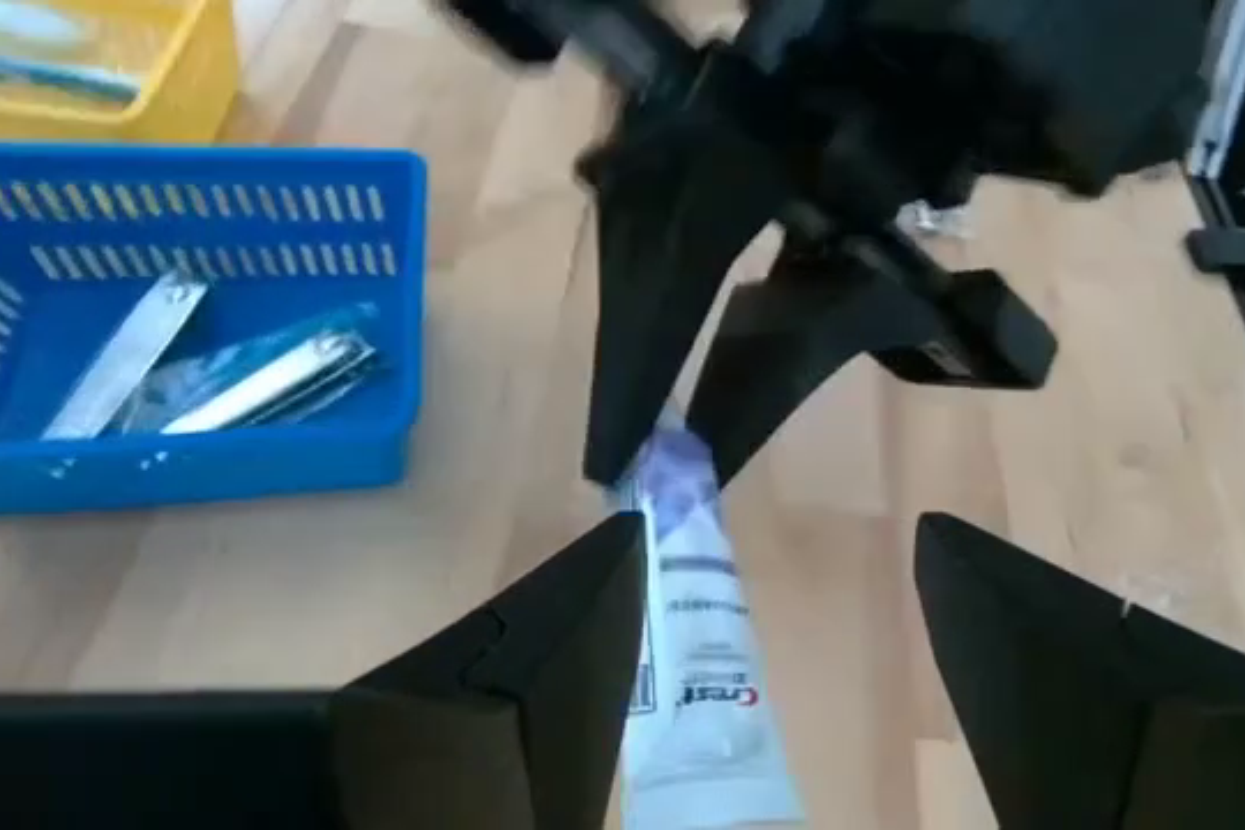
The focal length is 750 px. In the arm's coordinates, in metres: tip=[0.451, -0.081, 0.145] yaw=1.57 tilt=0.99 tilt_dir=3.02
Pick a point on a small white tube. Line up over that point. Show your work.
Small white tube: at (704, 761)
Where the gripper would land: (738, 639)
Offset right in the image ≈ -0.006 m
Offset up in the image ≈ -0.022 m
Image right, in the arm's axes = (cos(yaw), sin(yaw)) = (cos(1.57), sin(1.57)) = (0.001, 1.000)
Image up, in the arm's axes = (-sin(yaw), cos(yaw)) = (-1.000, 0.001)
Move = offset right × image right + offset up × image up = -0.006 × (0.001, 1.000) + (-0.022) × (-1.000, 0.001) = (0.022, -0.006) m
Goal = tip + move = (0.451, -0.081) + (0.022, -0.006) = (0.473, -0.087) m
Length of the move = √(0.022² + (-0.006)²) = 0.023 m
Already lined up (within 0.02 m)? 0.023 ≥ 0.02, so no
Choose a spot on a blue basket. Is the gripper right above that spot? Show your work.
Blue basket: at (293, 222)
Where the gripper would land: (738, 639)
Offset right in the image ≈ -0.146 m
Offset up in the image ≈ 0.165 m
Image right, in the arm's axes = (cos(yaw), sin(yaw)) = (cos(1.57), sin(1.57)) = (0.001, 1.000)
Image up, in the arm's axes = (-sin(yaw), cos(yaw)) = (-1.000, 0.001)
Move = offset right × image right + offset up × image up = -0.146 × (0.001, 1.000) + 0.165 × (-1.000, 0.001) = (-0.165, -0.146) m
Goal = tip + move = (0.451, -0.081) + (-0.165, -0.146) = (0.286, -0.227) m
Length of the move = √((-0.165)² + (-0.146)²) = 0.220 m
Lined up (within 0.02 m)? 0.220 ≥ 0.02, so no
